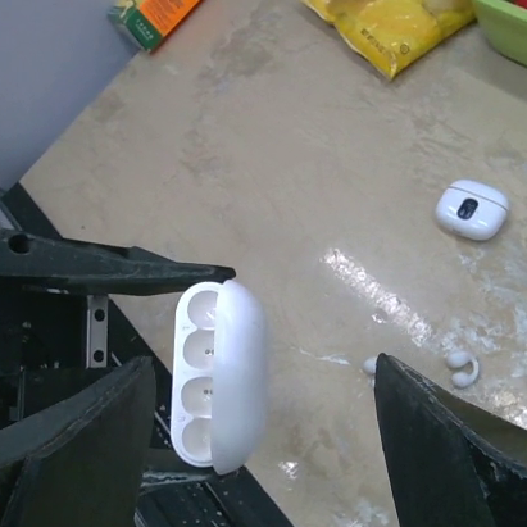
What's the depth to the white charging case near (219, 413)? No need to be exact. about 17 centimeters
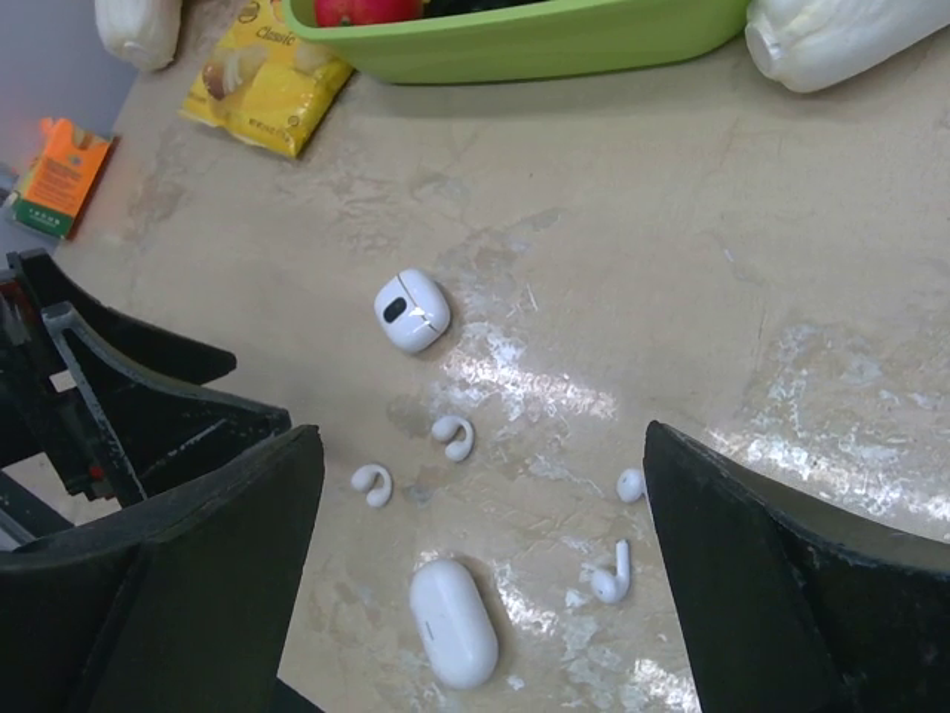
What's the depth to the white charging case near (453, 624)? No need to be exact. about 30 centimeters
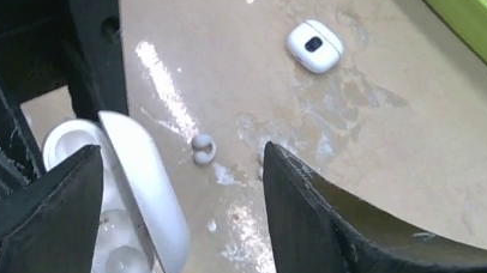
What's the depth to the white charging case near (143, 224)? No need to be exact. about 17 centimeters
